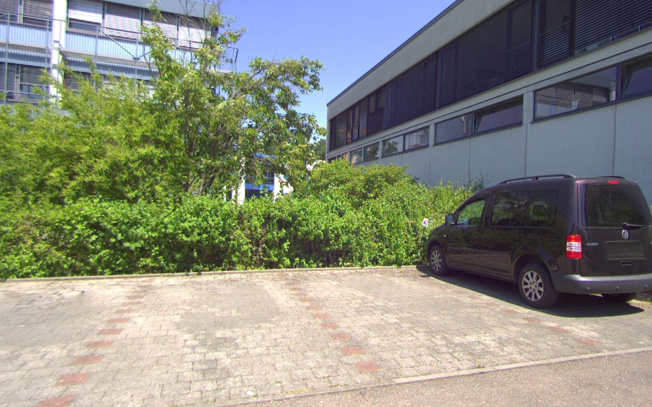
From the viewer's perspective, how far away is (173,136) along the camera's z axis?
953 centimetres

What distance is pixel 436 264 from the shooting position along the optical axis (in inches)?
323

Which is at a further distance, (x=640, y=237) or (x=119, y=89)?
(x=119, y=89)

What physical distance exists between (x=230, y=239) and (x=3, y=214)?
12.9 ft

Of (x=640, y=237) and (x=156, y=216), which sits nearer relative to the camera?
(x=640, y=237)

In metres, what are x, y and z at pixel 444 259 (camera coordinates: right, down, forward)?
(2.40, 1.08, 8.02)

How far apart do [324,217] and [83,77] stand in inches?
235

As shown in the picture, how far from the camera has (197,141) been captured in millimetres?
10726

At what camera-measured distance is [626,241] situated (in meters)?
5.26

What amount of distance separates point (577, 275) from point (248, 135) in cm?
806

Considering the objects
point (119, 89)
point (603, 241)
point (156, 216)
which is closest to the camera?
point (603, 241)

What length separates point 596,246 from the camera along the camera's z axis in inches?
205

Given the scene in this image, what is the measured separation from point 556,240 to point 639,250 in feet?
3.96

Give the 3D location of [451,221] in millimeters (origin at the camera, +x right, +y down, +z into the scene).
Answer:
(2453, 343, 7750)

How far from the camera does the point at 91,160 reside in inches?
316

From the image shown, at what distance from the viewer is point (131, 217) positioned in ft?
25.1

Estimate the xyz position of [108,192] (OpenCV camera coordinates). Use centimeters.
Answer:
(-428, -20, 810)

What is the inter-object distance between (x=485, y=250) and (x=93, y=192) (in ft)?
24.4

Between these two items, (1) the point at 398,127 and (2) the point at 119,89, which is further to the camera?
(1) the point at 398,127

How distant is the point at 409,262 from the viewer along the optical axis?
9.10 m

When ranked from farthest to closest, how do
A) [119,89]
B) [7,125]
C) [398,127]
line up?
[398,127] > [7,125] > [119,89]

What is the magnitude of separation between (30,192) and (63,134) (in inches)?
54.7

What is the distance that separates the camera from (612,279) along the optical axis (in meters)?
5.09
